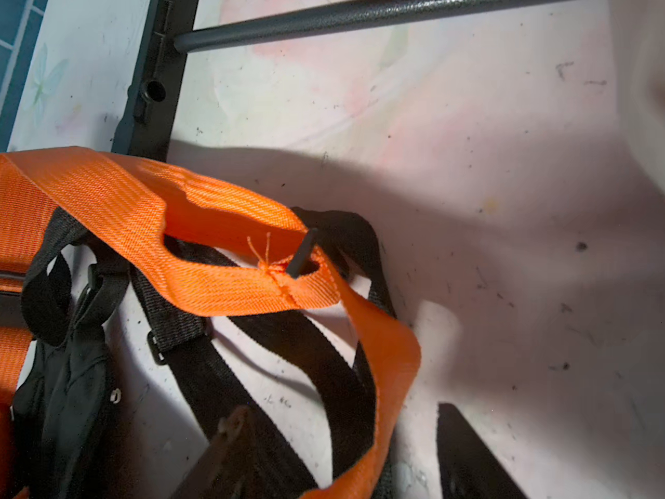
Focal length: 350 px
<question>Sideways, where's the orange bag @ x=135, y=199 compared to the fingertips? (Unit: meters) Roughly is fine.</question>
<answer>0.11 meters to the left</answer>
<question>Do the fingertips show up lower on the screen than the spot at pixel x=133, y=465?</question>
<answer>no</answer>
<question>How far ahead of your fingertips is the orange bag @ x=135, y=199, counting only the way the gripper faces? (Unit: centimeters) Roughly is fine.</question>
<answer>11 centimeters</answer>
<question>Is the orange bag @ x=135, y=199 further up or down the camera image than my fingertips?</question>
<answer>up</answer>
